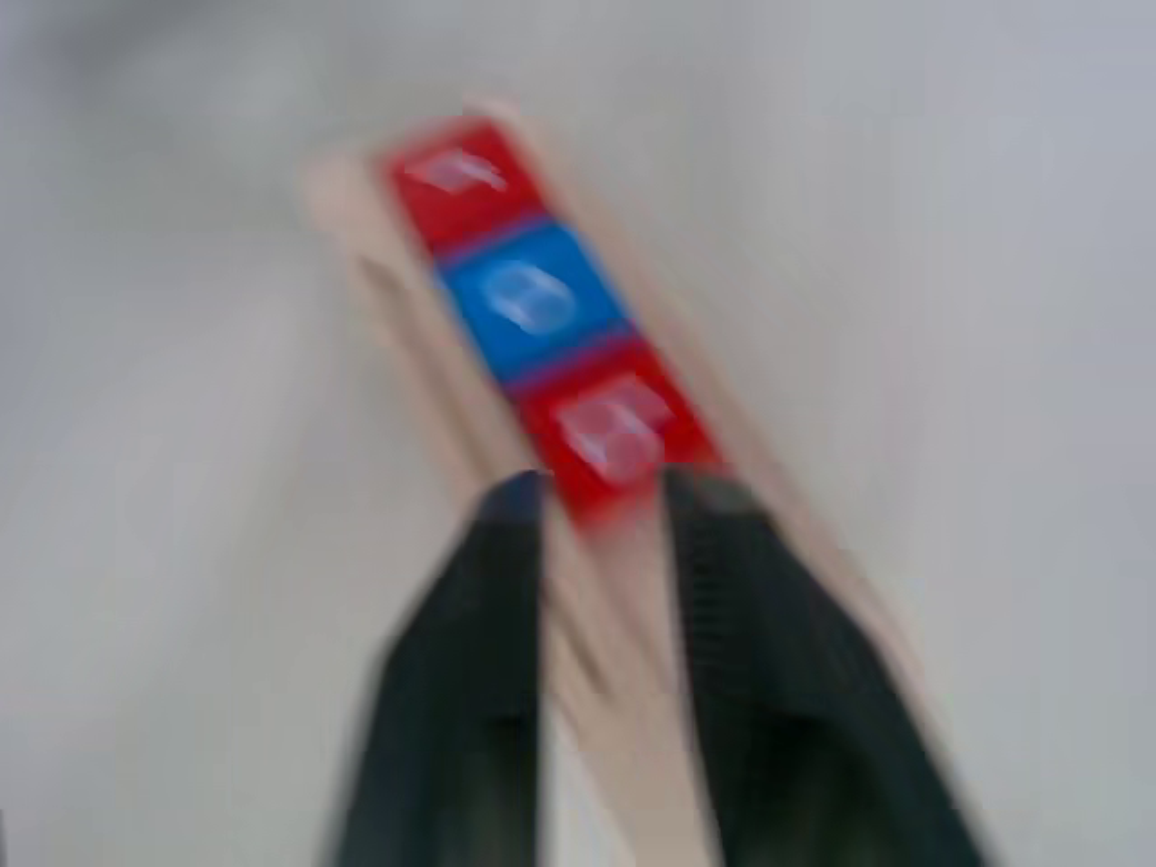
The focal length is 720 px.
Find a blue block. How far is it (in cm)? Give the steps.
Position in the image: (535, 302)
Edges: (471, 332), (597, 269)
Size in pixels = √((597 - 471)² + (332 - 269)²) = 141 px
Actual size ≈ 3.0 cm
Distance from the camera = focal length · actual size / size in pixels = 720 · 3.0 / 141 = 15.3 cm
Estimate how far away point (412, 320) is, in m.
0.167
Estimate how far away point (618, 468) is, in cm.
12.2
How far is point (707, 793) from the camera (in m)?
0.071
